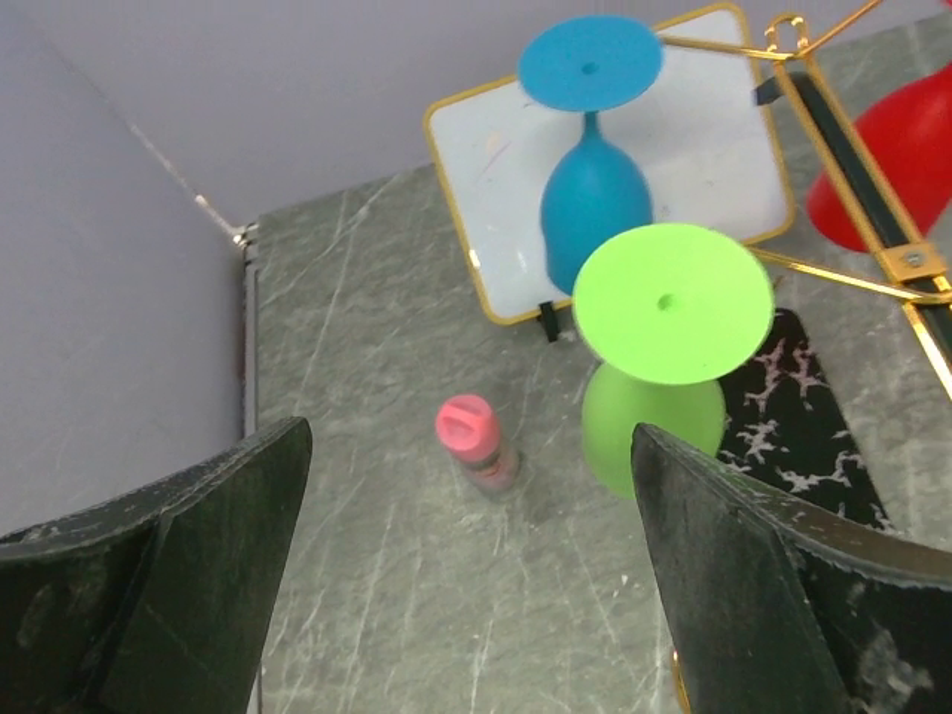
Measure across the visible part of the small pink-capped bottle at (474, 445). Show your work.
Physical span ≈ 3.7 cm
Opposite edges: (455, 458), (499, 429)
Span in pixels = √((499 − 455)² + (458 − 429)²) = 53 px
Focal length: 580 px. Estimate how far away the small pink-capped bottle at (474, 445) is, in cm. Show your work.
Distance from the camera = focal length × physical span / span in pixels = 580 × 3.7 / 53 = 40.5 cm
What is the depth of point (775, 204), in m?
0.528
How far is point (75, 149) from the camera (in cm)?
48.0
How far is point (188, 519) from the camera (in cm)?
8.7
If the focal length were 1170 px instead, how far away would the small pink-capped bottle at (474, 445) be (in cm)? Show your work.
Distance from the camera = focal length × physical span / span in pixels = 1170 × 3.7 / 53 = 81.7 cm
